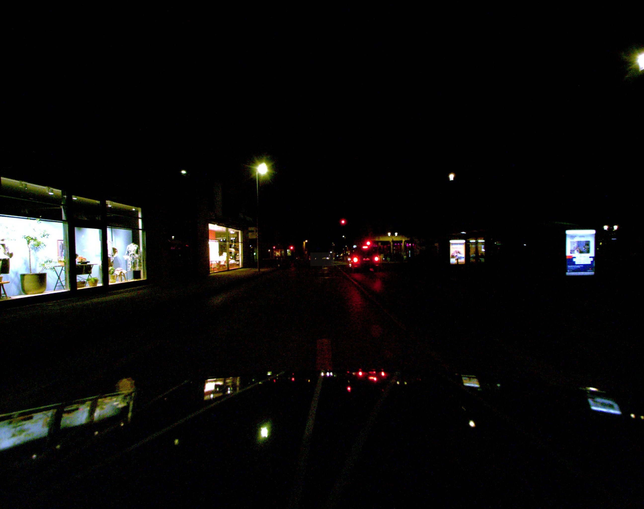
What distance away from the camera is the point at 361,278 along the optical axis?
545 inches

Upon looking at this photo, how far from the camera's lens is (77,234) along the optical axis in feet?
27.2

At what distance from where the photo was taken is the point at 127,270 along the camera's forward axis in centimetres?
980

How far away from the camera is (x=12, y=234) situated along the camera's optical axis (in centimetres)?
653

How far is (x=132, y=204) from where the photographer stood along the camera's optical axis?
9592mm

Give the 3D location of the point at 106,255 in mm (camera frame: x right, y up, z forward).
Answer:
(-8306, 70, 8666)

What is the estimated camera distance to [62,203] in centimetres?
866

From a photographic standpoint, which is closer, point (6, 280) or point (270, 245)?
point (6, 280)

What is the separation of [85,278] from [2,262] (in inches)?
98.9

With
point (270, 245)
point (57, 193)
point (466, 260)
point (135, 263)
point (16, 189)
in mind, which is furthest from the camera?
point (270, 245)

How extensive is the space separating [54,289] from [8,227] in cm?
221

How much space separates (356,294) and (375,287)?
193cm

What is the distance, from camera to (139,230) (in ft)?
33.5

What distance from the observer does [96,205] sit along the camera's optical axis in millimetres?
8400

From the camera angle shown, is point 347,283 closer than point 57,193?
No

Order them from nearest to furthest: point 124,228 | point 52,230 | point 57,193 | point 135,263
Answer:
point 57,193 < point 52,230 < point 135,263 < point 124,228

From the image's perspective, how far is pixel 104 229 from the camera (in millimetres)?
8405

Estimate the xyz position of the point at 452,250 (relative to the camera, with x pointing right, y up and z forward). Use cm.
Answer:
(1015, 52, 1773)

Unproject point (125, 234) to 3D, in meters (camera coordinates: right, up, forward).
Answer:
(-8.91, 0.99, 10.16)

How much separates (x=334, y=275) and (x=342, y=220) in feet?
63.2

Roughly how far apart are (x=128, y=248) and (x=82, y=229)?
2.73 m

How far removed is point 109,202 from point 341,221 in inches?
1090

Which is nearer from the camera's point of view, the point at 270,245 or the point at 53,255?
the point at 53,255
